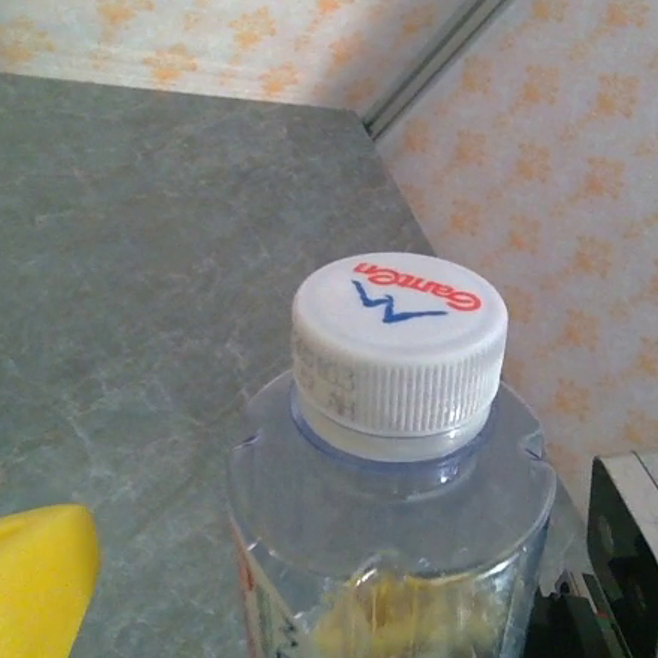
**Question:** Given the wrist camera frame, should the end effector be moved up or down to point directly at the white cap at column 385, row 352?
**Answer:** up

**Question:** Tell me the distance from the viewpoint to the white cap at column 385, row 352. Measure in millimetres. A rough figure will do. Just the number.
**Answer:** 77

